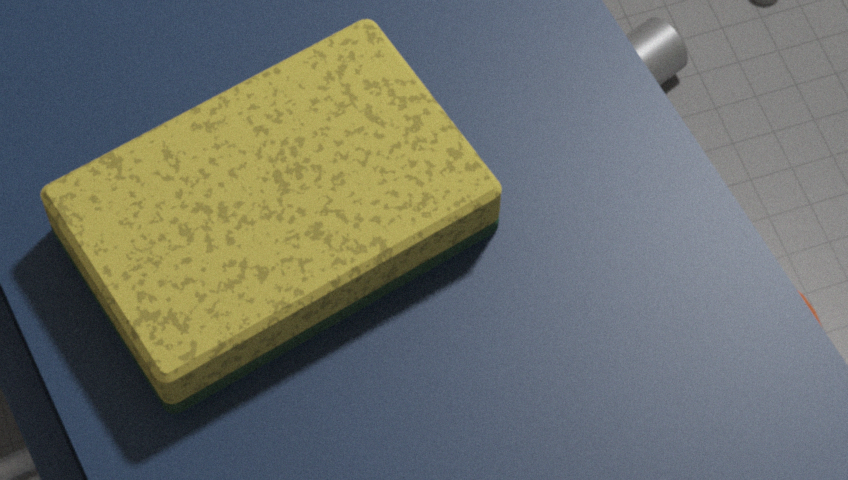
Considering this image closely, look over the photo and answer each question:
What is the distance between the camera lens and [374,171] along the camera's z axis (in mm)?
550

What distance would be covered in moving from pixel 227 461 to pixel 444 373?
0.07 meters

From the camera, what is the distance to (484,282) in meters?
0.56

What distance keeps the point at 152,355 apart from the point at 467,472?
0.09 meters

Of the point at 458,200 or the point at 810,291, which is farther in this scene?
the point at 810,291

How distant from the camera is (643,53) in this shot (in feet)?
3.31

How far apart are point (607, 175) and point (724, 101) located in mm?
472

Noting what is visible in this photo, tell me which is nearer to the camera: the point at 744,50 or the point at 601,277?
the point at 601,277

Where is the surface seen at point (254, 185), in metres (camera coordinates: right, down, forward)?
(-0.049, -0.016, 0.547)

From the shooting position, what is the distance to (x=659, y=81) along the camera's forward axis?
1.02m

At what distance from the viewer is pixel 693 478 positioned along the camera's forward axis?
0.53 metres

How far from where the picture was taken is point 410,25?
1.982 feet

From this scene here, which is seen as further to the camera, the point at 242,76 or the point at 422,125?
the point at 242,76

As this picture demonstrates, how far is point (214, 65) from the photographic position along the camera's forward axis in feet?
1.96

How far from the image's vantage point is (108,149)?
58.1 cm

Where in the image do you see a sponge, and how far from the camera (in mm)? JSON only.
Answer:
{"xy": [271, 212], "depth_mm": 543}

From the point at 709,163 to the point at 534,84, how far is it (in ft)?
0.20

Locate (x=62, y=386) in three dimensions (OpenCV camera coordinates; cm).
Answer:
(-10.4, 4.2, 54.3)
